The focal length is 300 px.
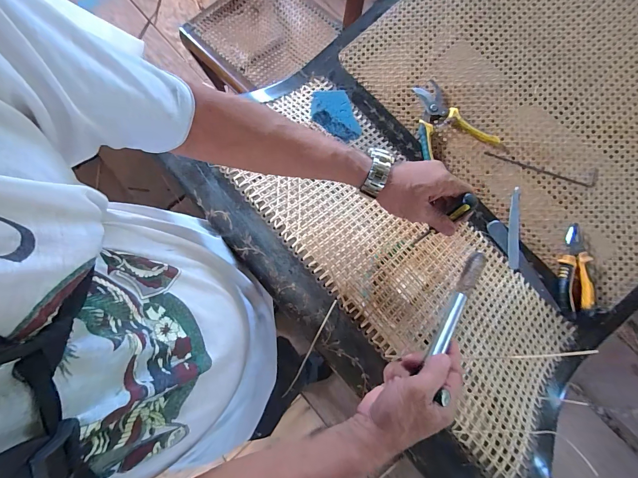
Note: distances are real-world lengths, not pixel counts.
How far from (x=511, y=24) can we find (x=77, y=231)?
0.782m

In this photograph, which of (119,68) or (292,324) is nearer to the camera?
(119,68)

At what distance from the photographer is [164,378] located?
0.807ft

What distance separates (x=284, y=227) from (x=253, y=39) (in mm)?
917

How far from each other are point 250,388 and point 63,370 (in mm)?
335

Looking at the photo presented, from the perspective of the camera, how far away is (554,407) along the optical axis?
1.545 ft

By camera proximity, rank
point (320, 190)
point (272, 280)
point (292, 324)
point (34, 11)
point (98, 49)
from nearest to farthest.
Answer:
point (34, 11), point (98, 49), point (272, 280), point (320, 190), point (292, 324)

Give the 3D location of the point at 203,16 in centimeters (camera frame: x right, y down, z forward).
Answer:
(-39.3, -76.0, 103.4)

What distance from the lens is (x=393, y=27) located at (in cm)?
61.1

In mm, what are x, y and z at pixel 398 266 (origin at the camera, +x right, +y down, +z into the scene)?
(128, 45, 486)

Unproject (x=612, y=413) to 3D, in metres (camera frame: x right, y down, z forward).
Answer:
(1.137, 0.678, 1.176)

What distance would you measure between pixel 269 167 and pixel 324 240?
150 mm

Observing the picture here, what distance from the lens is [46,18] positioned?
0.183 meters

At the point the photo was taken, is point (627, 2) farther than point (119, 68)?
Yes

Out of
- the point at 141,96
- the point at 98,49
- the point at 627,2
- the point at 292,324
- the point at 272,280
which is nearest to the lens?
the point at 98,49

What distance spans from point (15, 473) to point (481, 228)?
2.035 feet

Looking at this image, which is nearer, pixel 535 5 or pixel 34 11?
pixel 34 11

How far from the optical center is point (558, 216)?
55.3 cm

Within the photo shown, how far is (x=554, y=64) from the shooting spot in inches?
22.75

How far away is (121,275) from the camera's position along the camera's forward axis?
0.245 metres

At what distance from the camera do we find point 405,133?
59.1cm

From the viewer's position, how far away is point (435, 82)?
59.4 cm

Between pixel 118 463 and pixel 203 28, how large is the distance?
1.231 m
